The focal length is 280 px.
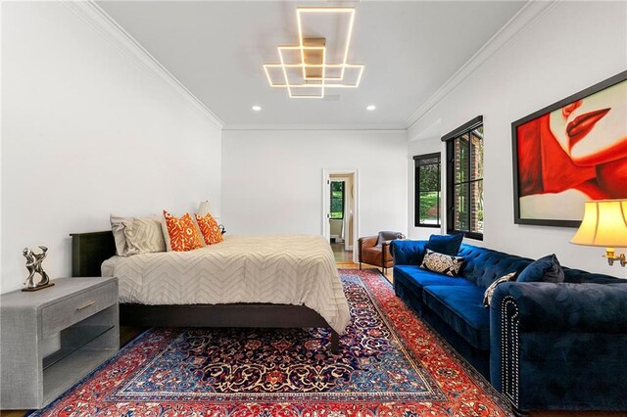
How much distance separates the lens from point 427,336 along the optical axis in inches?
100

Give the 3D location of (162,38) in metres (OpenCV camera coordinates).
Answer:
(-1.55, -1.74, 2.87)

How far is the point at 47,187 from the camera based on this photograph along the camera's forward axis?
2.11 meters

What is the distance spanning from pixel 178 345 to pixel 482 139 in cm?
386

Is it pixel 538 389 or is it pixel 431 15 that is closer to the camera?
pixel 538 389

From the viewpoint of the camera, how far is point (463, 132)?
3678mm

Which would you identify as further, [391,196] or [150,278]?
[391,196]

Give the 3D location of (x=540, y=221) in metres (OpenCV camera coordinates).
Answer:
(1.87, 0.11, 2.31)

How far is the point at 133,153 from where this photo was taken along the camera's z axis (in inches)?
121

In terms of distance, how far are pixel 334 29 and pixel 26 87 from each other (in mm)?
2484

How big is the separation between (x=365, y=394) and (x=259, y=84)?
3.78m

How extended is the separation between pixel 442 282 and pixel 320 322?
1.35 m

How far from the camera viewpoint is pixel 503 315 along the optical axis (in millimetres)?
1563

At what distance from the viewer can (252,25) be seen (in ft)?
8.70

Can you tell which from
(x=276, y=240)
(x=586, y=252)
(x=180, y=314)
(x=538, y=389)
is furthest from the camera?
(x=276, y=240)

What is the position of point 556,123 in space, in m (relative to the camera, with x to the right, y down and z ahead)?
(1.88, -0.65, 2.16)

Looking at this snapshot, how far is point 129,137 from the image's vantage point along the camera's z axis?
3.03m

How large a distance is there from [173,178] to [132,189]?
0.88m

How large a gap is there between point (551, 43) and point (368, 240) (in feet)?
12.3

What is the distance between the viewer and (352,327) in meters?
2.73

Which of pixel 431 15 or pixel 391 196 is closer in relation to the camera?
pixel 431 15

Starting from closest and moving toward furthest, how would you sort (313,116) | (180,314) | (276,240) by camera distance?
1. (180,314)
2. (276,240)
3. (313,116)

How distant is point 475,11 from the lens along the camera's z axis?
244 cm
